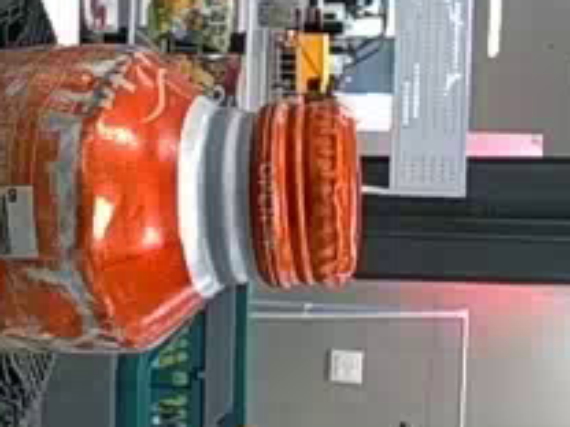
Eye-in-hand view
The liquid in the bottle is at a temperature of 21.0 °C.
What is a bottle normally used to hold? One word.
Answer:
Liquid
what is distance of the orange-red bottle near <121, 206> to the camera
Measure in cm.
Answer:
Approx. 11.8 cm
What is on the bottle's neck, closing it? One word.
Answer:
Cap
Judge whether pixel <141, 168> lies more than 8 cm away from the camera. (Y/N)
Answer:
Y
How far is pixel <417, 190> away from the orange-red bottle near <121, 206>? Measure in cm.
Answer:
Approx. 147.2 cm
Find the distance between pixel <363, 411> and the camera. Measure in cm.
Answer:
Approx. 232.7 cm
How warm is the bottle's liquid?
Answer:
21.0 °C
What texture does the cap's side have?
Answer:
The side of the cap has raised ridges running around it.
